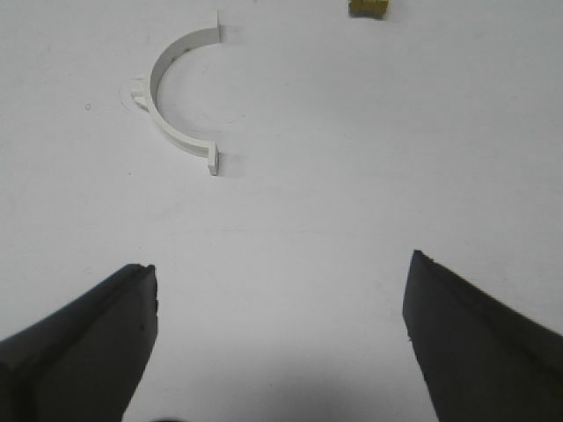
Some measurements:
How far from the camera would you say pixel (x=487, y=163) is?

36.1 cm

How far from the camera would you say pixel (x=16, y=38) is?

39.4 cm

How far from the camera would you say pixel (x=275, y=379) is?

30.0 cm

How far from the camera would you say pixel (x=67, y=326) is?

7.7 cm

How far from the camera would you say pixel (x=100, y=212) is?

34.0 cm

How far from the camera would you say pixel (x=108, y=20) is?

40.4 cm

